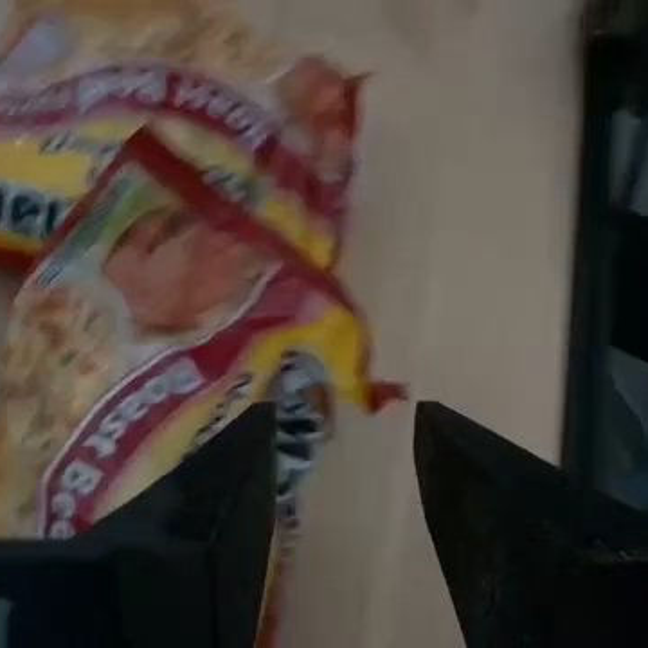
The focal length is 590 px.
side shift to align with the red-and-yellow noodle packet seen at (143, 342):
Left: 52 millimeters.
the red-and-yellow noodle packet seen at (143, 342) camera depth:
154 millimeters.
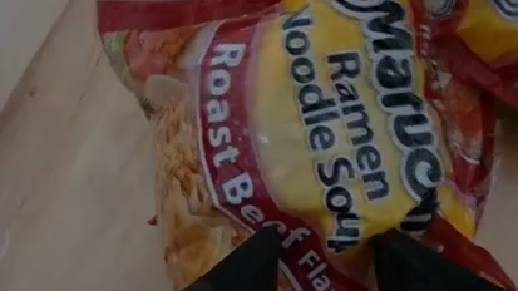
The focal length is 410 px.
side shift to align with the Roast Beef packet seen at (316, 122):
Left: 5 millimeters.
the Roast Beef packet seen at (316, 122) camera depth:
95 millimeters.
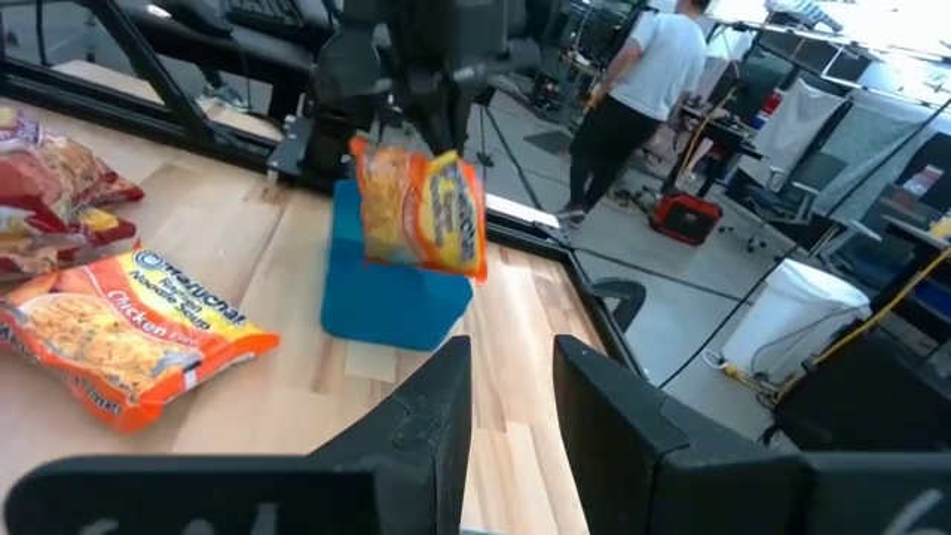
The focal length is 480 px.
side shift to align with the orange packet seen at (427, 211):
Left: 44 millimeters.
the orange packet seen at (427, 211) camera depth:
347 millimeters.
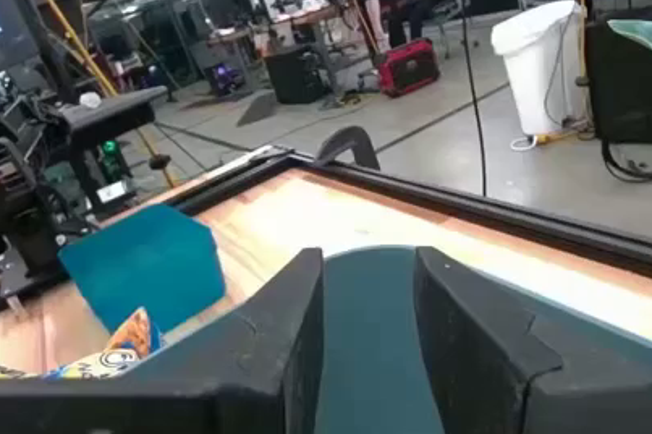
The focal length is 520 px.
side shift to align with the large teal bin seen at (376, 366):
Right: 16 millimeters.
the large teal bin seen at (376, 366) camera depth:
272 millimeters.
